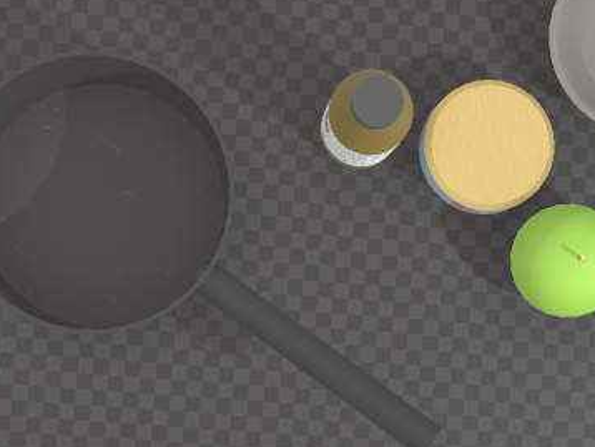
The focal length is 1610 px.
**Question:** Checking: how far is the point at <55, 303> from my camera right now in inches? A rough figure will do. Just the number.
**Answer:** 41

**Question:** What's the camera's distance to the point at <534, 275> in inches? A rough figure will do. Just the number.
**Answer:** 40

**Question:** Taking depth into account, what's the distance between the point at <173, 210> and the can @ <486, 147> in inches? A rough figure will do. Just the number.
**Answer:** 8

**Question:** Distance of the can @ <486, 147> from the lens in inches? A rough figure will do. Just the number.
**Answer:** 41

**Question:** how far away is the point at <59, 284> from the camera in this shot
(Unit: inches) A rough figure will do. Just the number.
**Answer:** 41

